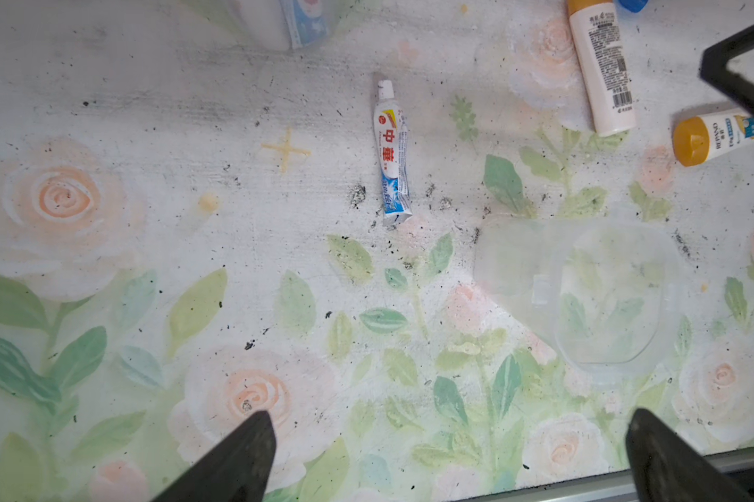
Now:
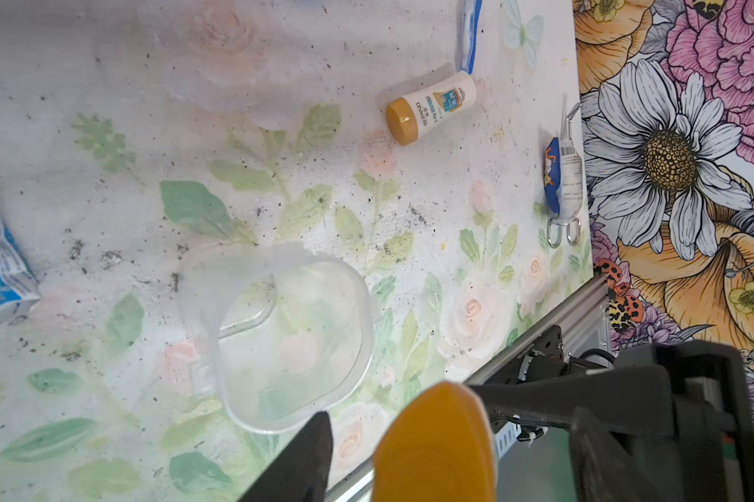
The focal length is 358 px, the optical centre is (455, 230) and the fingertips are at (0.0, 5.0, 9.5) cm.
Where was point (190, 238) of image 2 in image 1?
[493, 204]
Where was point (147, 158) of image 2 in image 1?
[483, 135]
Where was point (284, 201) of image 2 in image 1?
[565, 193]
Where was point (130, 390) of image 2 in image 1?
[430, 307]
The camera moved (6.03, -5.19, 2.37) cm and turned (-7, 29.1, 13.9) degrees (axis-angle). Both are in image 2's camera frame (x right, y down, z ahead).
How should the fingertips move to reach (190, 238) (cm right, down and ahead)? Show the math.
Same point in image 1: (493, 204)
Lens distortion: small
Corrected for the turn = (493, 204) rotated by (7, -29.1, -13.9) degrees = (289, 169)
Disparity in x = 289 − 190 = 99 px
Pixels from centre = 289 − 455 = -166 px
Depth = (focal length × move right − pixels from centre × move ahead) / disparity = (358 × 6.03 − (-166) × 2.37) / 99 = (2158.74 − (-393.42)) / 99 = 2552.16 / 99 = 25.8 cm
Right of the camera = (x − centre x) × depth / focal length = (190 − 455) × 25.8 / 358 = -19.1 cm
Down from the camera = (y − centre y) × depth / focal length = (238 − 230) × 25.8 / 358 = 0.6 cm
Offset = (right, down, depth) − fingertips = (-19.1, 0.6, 25.8) − (0.0, 5.0, 9.5) = (-19.1, -4.4, 16.3) cm
Between the fingers? no
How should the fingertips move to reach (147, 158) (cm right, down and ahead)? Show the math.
Same point in image 1: (483, 135)
Lens distortion: small
Corrected for the turn = (483, 135) rotated by (7, -29.1, -13.9) degrees = (254, 91)
Disparity in x = 254 − 147 = 107 px
Pixels from centre = 254 − 455 = -201 px
Depth = (focal length × move right − pixels from centre × move ahead) / disparity = (358 × 6.03 − (-201) × 2.37) / 107 = (2158.74 − (-476.37)) / 107 = 2635.11 / 107 = 24.6 cm
Right of the camera ≈ -21.2 cm
Down from the camera ≈ -4.7 cm
Offset = (right, down, depth) − fingertips = (-21.2, -4.7, 24.6) − (0.0, 5.0, 9.5) = (-21.2, -9.7, 15.1) cm
Between the fingers? no
